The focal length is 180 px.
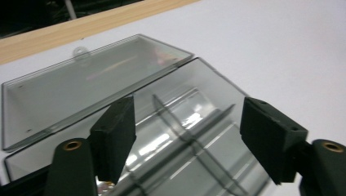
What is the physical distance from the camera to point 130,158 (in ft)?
0.549

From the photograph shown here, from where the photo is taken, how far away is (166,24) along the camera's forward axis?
1.020 ft

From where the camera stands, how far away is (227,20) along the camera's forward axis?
0.341 m

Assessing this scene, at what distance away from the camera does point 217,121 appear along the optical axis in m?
0.195

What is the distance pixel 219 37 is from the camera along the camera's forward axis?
30.2cm

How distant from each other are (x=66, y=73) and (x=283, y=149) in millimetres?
241

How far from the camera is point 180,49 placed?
0.887ft

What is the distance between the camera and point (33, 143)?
0.126 meters

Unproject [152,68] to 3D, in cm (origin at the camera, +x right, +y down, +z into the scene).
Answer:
(-2.8, -3.9, 23.6)

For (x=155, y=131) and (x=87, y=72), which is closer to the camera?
(x=155, y=131)

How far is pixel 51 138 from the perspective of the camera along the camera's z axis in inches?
5.24

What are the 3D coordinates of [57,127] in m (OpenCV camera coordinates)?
(-0.088, 0.022, 0.133)

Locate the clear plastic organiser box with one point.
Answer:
[192, 134]

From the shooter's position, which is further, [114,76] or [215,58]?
[215,58]

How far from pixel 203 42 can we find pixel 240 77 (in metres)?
0.087

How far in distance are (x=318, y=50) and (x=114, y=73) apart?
0.343m

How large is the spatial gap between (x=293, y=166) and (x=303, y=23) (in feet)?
1.339

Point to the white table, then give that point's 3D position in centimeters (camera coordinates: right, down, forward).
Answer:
(278, 49), at (17.9, -8.3, 29.9)

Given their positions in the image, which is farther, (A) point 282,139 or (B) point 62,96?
(B) point 62,96
